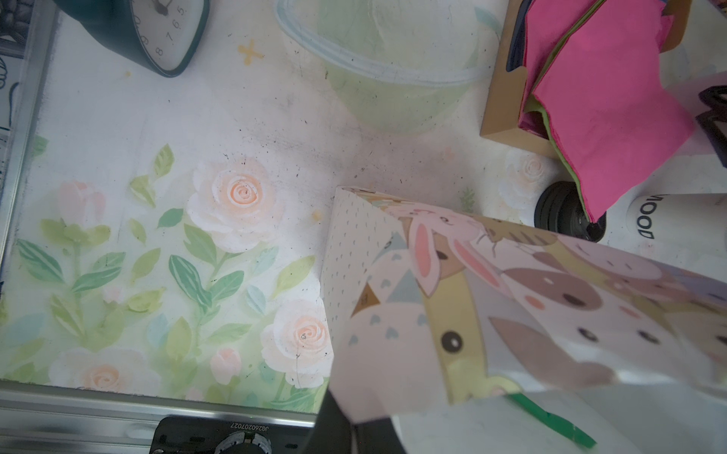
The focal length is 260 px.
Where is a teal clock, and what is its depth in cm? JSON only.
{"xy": [150, 30], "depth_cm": 19.8}
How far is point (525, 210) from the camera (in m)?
0.36
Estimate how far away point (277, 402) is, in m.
0.32
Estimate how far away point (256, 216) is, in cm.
27.8
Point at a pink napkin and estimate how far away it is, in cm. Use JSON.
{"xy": [619, 123], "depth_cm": 33.4}
